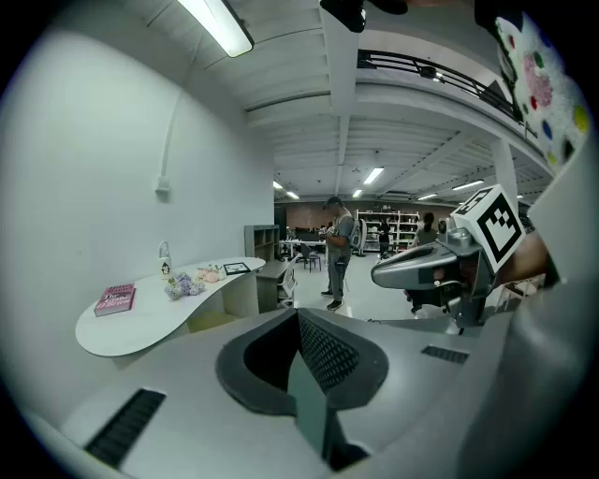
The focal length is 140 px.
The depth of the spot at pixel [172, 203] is 76.9 centimeters.
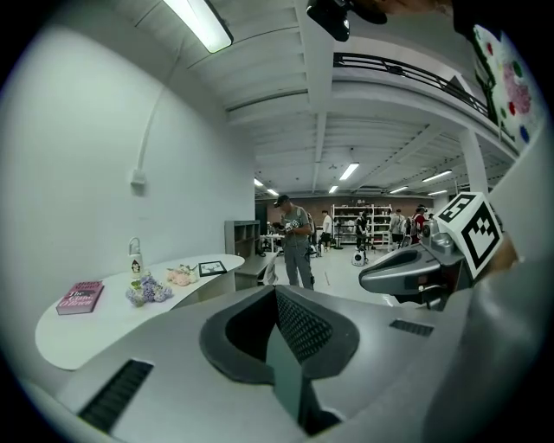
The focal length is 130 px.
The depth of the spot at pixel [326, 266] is 346.1 centimeters.
